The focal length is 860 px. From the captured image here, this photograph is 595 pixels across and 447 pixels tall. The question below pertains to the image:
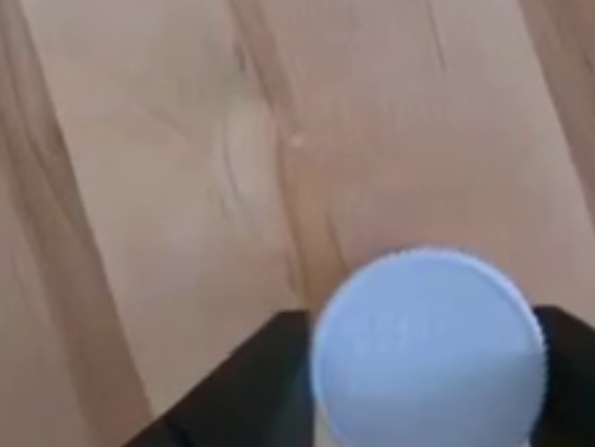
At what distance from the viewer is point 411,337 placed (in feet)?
0.308

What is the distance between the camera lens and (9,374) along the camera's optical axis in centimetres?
16.8

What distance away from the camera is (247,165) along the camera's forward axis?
160mm

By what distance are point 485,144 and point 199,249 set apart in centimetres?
5.6

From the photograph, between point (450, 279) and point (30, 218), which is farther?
point (30, 218)

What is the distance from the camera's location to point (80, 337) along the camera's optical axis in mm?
166

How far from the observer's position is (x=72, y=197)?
16.5 cm

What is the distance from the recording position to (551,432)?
92 millimetres

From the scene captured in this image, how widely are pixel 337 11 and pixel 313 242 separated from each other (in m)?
0.042

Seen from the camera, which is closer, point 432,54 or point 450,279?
point 450,279

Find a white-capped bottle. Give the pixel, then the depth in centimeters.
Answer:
[429, 368], 9.4 centimeters

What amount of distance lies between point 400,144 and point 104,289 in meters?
0.062

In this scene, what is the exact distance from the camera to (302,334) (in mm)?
99

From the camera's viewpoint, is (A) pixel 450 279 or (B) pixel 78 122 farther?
(B) pixel 78 122

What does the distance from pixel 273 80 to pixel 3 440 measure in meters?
0.086

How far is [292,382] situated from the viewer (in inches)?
3.34

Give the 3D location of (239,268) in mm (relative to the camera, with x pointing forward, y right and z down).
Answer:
(161, -11, 8)

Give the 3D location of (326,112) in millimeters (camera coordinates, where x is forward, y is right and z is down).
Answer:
(157, 6, -20)
